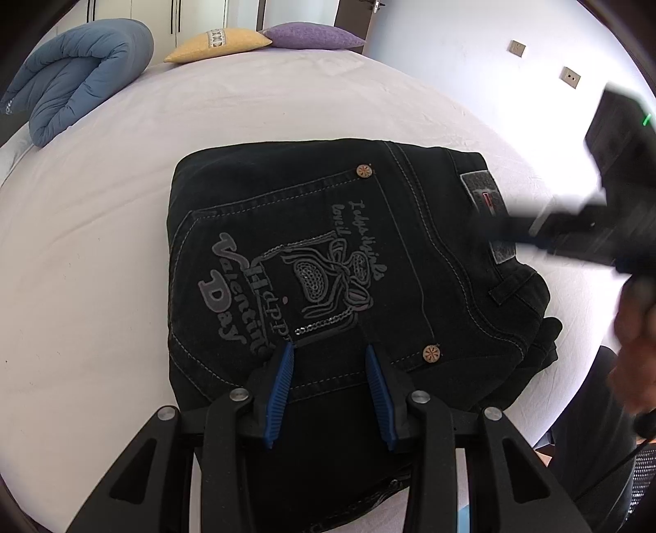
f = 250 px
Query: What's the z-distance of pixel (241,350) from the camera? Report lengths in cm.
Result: about 13.1 centimetres
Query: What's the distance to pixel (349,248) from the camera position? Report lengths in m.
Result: about 0.163 metres
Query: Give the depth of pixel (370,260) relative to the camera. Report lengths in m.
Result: about 0.163 metres
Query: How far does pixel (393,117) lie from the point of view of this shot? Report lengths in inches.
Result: about 12.2 inches
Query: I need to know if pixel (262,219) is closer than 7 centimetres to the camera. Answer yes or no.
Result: no
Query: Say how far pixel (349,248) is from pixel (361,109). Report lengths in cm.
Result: about 27.4 centimetres
